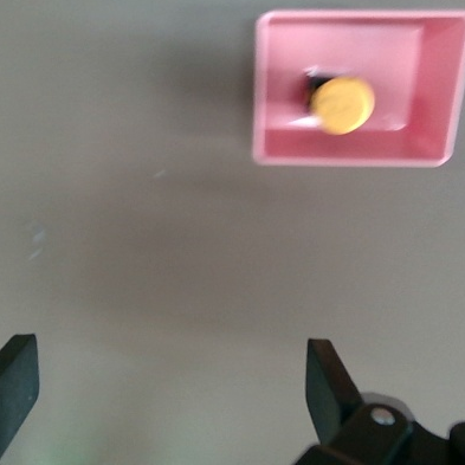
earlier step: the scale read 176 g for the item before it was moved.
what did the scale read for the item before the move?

the scale read 176 g.

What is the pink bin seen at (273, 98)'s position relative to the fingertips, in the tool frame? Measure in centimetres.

right: 7.2 centimeters, up: 10.5 centimeters, forward: 24.9 centimeters

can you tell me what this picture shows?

a pink rectangular bin holding a small object with a round yellow top and a dark part sits on a grey surface, with black gripper fingers poking in at the bottom.

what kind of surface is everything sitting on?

it's a plain, smooth grey surface with a slight sheen.

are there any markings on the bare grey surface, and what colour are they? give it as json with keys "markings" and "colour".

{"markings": "a few small faint scuffs or specks", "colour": "whitish"}

